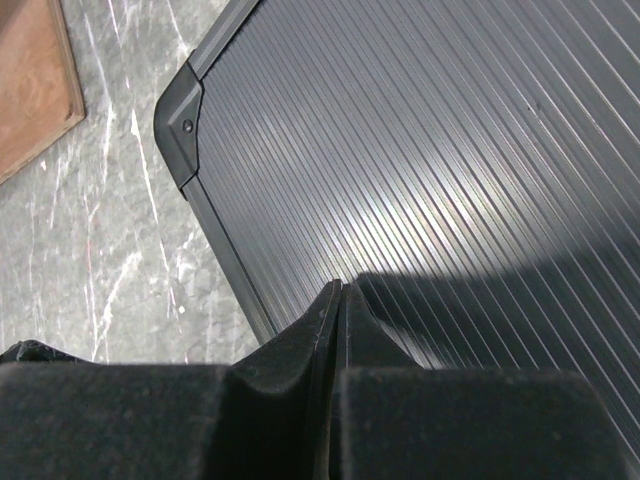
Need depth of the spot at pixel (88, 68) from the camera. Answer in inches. 16.5 inches
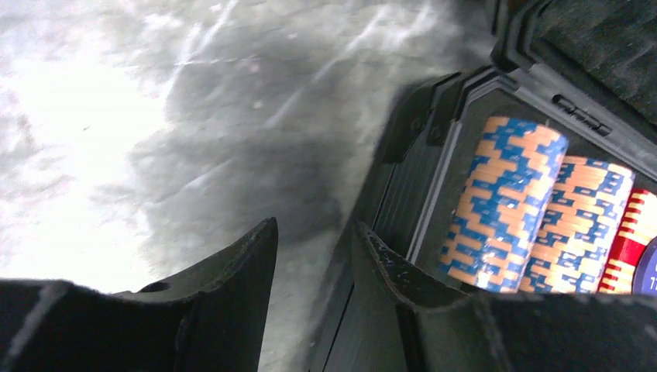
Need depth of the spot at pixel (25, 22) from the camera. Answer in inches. 4.7 inches
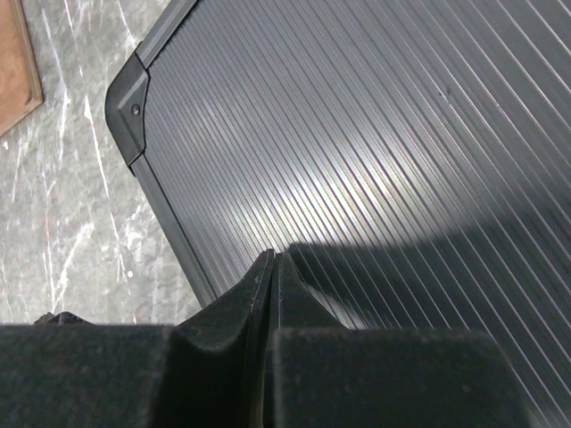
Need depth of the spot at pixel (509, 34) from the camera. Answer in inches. 4.0 inches
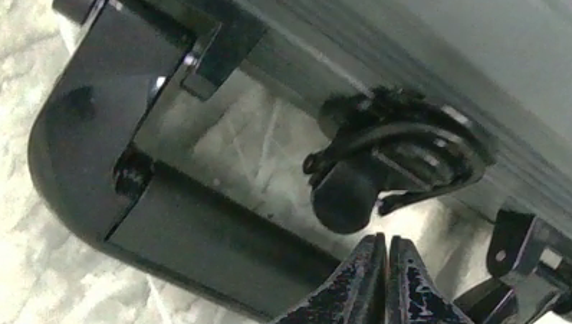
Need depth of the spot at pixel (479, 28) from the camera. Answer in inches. 3.9 inches
